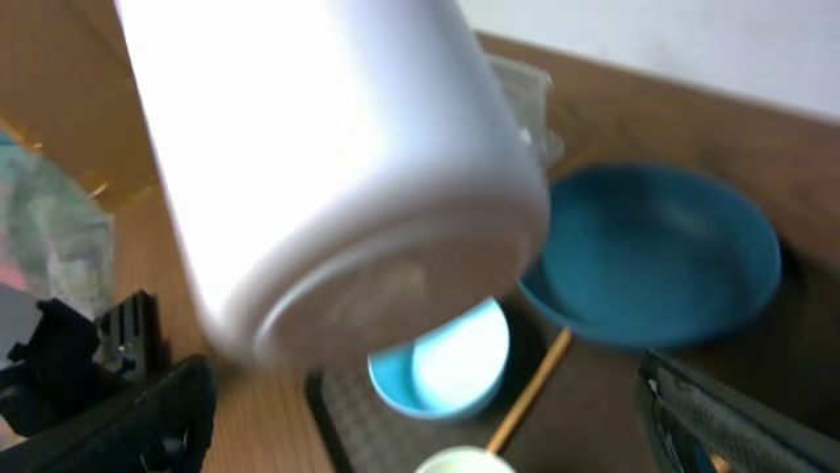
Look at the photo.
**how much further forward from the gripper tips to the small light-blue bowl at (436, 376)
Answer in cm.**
22.0 centimetres

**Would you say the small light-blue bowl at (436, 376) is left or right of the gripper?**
right

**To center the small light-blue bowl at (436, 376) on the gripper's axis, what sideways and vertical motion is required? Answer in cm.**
right by 1.7 centimetres and down by 20.0 centimetres

